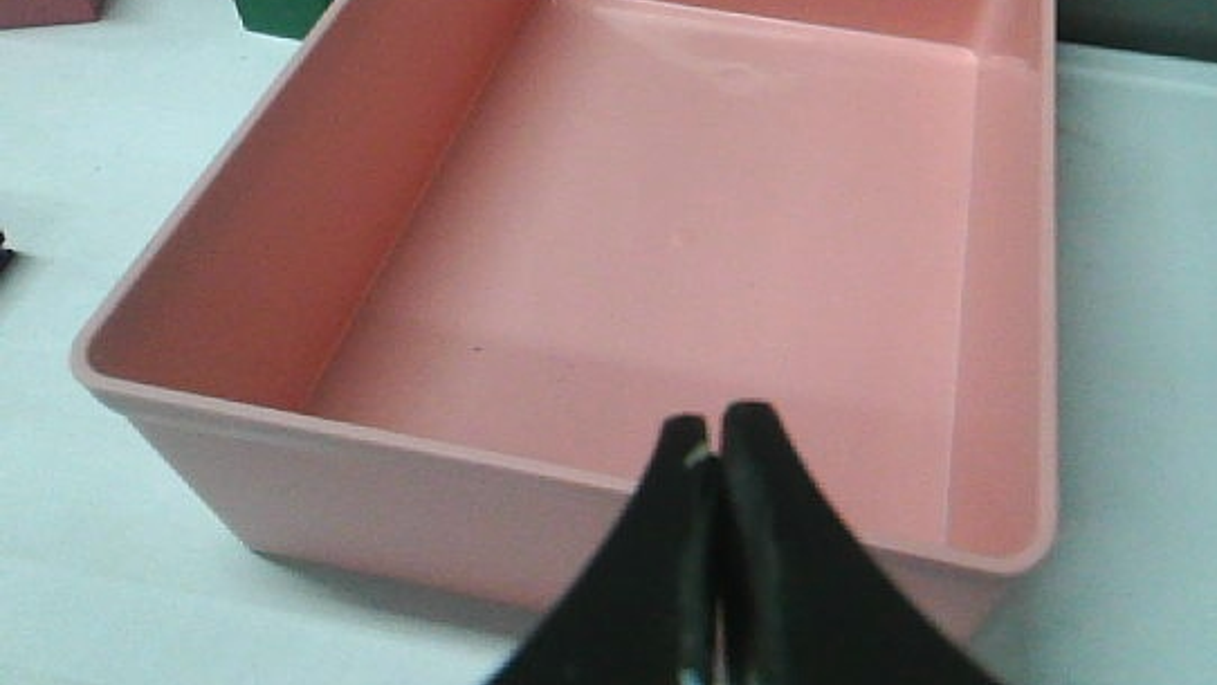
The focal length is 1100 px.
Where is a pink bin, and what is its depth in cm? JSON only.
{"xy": [665, 122], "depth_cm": 48.2}
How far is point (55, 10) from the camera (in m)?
0.51
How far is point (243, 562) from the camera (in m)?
0.34
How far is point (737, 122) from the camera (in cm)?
48.3
